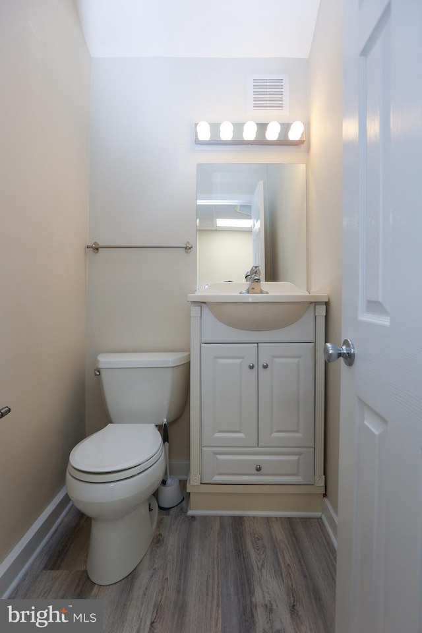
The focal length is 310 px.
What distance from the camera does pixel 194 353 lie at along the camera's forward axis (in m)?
1.39

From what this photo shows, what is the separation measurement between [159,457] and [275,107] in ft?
6.26

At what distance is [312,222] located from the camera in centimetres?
167

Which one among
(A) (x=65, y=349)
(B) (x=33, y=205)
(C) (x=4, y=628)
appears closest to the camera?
(C) (x=4, y=628)

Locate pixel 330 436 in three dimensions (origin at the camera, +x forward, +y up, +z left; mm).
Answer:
(1391, -546, -540)

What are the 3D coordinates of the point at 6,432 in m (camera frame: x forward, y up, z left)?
(1.07, -0.41, 0.72)

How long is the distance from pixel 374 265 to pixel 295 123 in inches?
58.9

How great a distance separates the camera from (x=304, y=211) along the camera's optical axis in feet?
5.73

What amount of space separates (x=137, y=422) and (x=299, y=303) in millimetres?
956

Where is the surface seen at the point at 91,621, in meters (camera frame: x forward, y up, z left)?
(0.88, -0.88, 0.34)

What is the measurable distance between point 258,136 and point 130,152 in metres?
0.74

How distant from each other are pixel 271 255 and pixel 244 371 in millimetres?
719

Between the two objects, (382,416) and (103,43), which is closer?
(382,416)

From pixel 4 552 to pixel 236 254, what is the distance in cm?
160

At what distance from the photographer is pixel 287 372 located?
1.40m

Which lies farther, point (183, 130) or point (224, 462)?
point (183, 130)

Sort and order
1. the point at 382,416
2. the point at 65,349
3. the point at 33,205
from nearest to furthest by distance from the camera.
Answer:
the point at 382,416 < the point at 33,205 < the point at 65,349

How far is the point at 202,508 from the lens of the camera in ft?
4.70

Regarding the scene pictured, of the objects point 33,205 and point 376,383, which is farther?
point 33,205

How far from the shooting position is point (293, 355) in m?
1.40

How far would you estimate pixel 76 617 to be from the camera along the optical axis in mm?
881

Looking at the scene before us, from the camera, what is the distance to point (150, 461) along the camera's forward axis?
1.12 metres

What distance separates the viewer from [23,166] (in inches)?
45.5
